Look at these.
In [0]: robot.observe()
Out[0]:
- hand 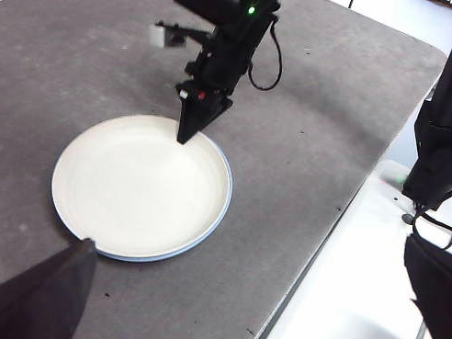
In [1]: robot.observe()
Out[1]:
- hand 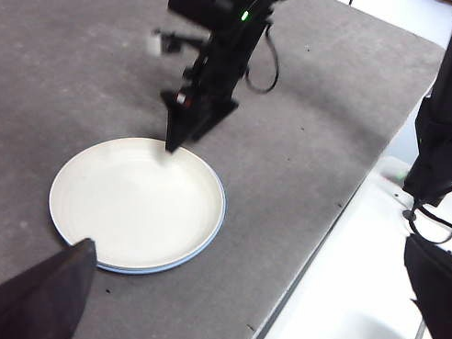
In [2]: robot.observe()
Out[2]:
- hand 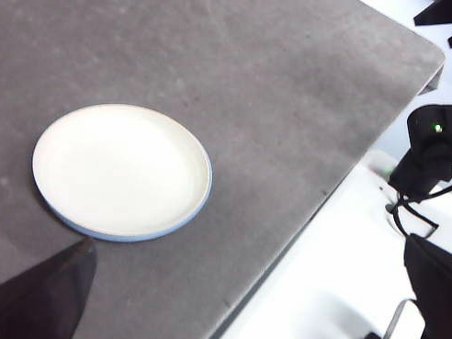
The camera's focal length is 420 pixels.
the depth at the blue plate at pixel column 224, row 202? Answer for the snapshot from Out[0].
55 cm
